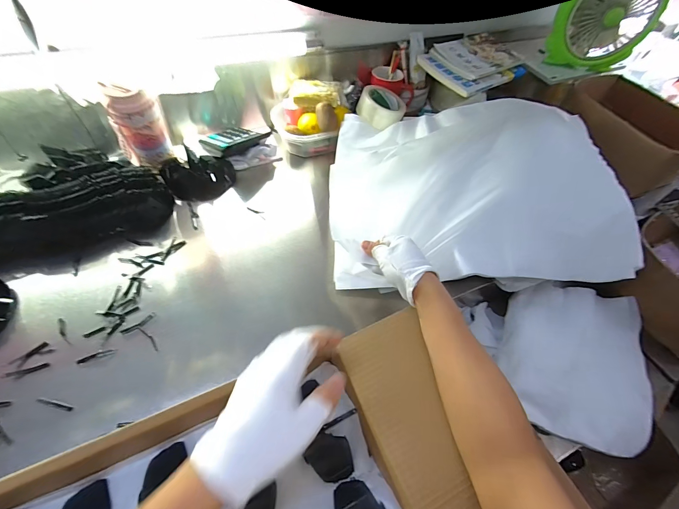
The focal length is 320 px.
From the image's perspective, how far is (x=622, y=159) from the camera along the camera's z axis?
76.6 cm

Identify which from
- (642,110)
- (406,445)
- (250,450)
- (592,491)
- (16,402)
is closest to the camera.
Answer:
(250,450)

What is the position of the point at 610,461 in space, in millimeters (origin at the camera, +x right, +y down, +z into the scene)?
(684, 522, 784)

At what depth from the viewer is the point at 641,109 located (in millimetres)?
1042

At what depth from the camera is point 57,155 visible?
626 mm

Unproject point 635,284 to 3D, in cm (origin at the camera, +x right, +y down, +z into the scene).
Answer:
(67.1, 6.8, 70.9)

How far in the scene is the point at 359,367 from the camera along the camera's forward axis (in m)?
0.41

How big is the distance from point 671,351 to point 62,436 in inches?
43.71

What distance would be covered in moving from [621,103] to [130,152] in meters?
1.48

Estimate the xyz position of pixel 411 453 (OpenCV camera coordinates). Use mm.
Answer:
(84, 231, 365)

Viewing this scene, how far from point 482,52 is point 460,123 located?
0.30m

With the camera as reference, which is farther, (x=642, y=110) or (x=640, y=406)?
(x=642, y=110)

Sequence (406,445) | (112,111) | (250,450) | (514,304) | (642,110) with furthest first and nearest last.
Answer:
1. (642,110)
2. (514,304)
3. (112,111)
4. (406,445)
5. (250,450)

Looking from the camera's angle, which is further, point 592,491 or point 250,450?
point 592,491

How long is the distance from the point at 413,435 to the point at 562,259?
1.339 ft

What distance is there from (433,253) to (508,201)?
6.57 inches

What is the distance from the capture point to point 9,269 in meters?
0.54

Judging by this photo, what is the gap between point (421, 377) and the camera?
397mm

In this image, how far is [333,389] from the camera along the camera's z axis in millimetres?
259

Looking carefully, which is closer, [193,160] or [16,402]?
[16,402]

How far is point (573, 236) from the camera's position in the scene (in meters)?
0.56

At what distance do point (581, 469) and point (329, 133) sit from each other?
1.02m

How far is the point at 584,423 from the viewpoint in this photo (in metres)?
0.58
